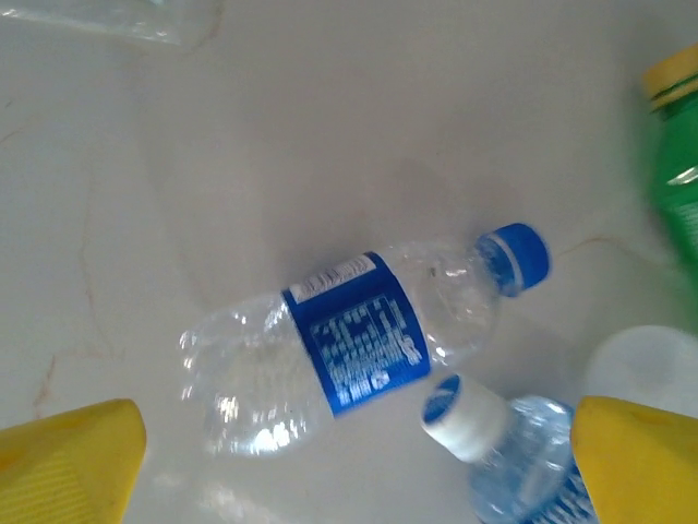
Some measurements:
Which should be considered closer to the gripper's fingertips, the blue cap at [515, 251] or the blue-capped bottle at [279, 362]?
the blue-capped bottle
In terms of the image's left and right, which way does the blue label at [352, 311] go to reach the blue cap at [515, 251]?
right
